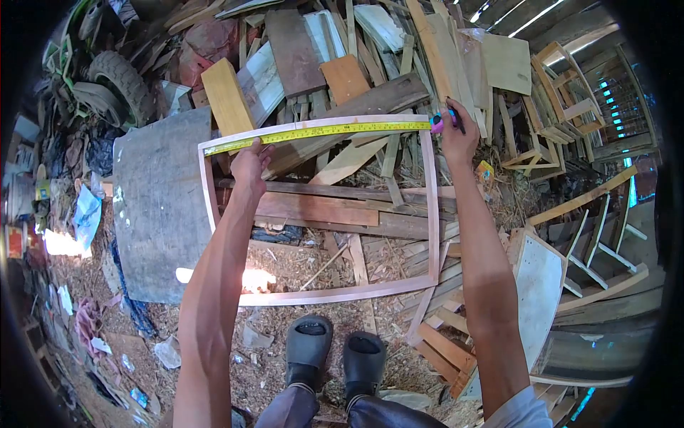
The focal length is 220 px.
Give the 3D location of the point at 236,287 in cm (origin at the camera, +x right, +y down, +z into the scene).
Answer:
(-13.0, 9.4, 25.1)

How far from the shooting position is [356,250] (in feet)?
1.724

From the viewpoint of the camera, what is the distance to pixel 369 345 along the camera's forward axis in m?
0.465

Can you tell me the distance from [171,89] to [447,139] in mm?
741

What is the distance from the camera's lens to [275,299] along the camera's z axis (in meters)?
0.470

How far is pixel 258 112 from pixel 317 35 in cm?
27.4

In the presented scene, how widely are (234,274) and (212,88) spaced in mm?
441

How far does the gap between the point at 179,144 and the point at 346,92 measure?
16.90 inches

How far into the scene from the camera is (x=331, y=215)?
503 millimetres

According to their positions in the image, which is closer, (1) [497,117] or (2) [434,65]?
(2) [434,65]

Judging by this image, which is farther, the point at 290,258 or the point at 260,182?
the point at 290,258

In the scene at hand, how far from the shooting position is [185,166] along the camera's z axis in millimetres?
429

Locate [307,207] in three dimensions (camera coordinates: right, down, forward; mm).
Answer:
(-66, -15, 499)

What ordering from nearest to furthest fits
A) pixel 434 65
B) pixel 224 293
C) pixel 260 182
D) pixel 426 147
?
pixel 224 293
pixel 260 182
pixel 426 147
pixel 434 65

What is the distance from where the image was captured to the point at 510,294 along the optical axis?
19.4cm

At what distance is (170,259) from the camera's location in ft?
1.414

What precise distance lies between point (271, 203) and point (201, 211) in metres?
0.171

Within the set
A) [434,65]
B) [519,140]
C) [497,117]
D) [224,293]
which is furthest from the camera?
[519,140]

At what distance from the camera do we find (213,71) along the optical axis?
39.0 cm

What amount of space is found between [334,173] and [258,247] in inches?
9.87

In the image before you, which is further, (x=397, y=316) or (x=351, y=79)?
(x=397, y=316)

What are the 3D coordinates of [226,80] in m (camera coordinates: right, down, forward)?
(-0.262, -0.320, 0.403)

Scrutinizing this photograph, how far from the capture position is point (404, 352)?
49.4 centimetres
